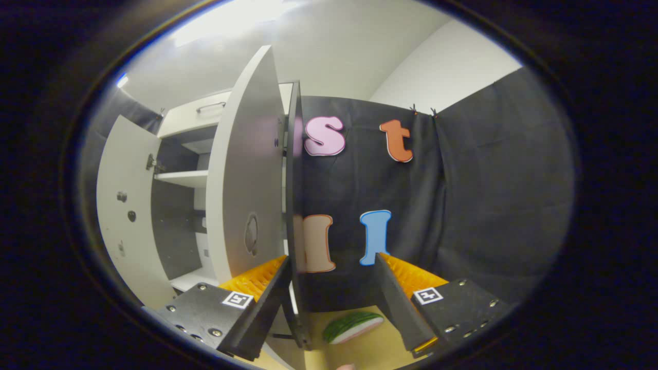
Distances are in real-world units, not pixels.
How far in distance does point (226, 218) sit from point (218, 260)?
3.5 centimetres

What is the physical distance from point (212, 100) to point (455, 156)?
1124 millimetres

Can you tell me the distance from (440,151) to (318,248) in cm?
90.6

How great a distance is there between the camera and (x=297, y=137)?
44.1cm

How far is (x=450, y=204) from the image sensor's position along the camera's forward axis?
2.378 feet

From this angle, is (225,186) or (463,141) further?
(463,141)

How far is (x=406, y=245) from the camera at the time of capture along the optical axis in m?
0.734

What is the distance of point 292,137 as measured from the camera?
1.185 ft

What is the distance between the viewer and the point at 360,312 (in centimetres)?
66.3

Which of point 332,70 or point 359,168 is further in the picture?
point 332,70

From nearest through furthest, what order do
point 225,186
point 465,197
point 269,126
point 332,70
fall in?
point 225,186, point 269,126, point 465,197, point 332,70

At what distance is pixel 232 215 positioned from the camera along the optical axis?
108 millimetres

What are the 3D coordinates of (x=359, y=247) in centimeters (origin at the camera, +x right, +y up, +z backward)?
(13.6, -31.0, -70.9)

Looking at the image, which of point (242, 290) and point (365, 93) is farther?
point (365, 93)

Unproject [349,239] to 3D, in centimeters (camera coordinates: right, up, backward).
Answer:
(8.8, -25.7, -70.7)

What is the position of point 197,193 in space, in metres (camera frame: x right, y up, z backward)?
(-0.611, -0.027, -0.580)

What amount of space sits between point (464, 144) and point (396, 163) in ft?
1.406

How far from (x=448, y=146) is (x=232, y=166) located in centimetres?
102.6

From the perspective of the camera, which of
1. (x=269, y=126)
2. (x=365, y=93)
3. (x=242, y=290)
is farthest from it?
(x=365, y=93)

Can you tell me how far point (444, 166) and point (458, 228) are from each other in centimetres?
40.4

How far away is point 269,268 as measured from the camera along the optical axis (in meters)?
0.118

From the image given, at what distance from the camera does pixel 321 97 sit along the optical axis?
775mm

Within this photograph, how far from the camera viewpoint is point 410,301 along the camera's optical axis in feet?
0.209
